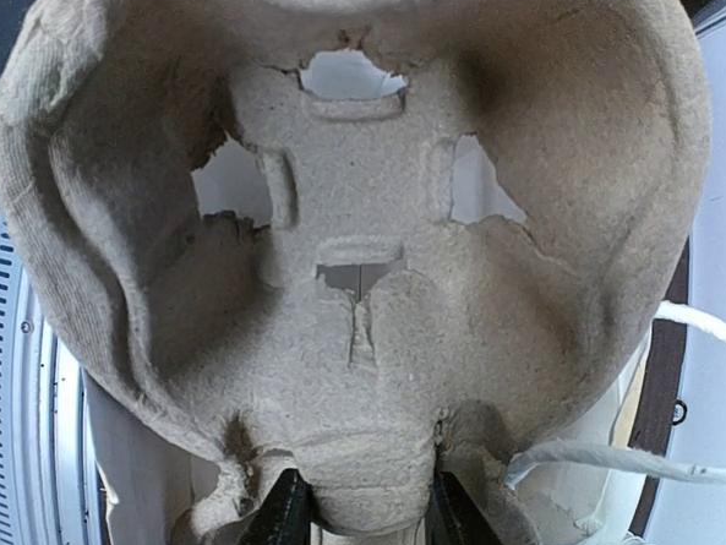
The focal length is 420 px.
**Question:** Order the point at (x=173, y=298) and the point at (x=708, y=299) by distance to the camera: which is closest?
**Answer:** The point at (x=173, y=298).

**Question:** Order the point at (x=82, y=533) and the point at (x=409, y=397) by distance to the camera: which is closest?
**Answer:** The point at (x=409, y=397).

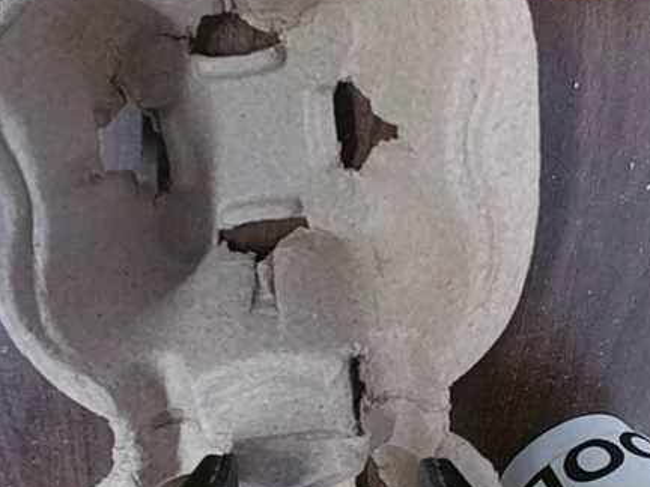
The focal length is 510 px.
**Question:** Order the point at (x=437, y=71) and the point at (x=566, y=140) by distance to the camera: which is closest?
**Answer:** The point at (x=437, y=71).

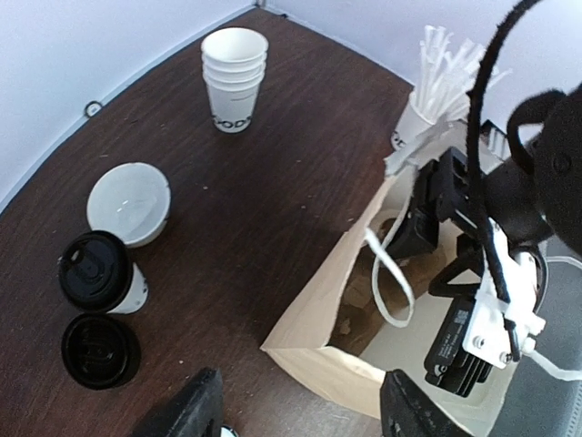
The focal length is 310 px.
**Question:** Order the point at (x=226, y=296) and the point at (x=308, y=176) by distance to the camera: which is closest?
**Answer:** The point at (x=226, y=296).

